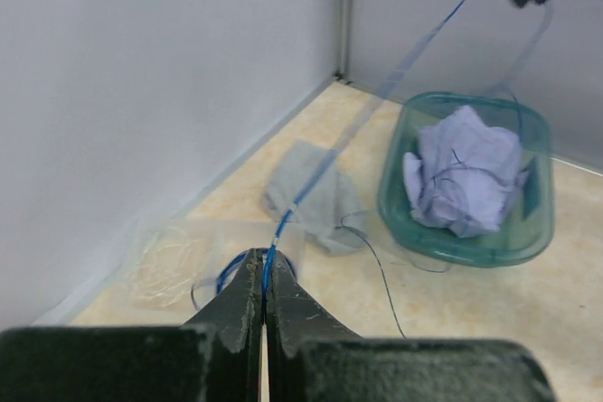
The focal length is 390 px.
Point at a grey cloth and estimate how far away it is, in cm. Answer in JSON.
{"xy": [466, 180], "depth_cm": 62.9}
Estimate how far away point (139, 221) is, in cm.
71.1
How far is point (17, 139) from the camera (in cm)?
48.5
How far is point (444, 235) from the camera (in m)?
0.654
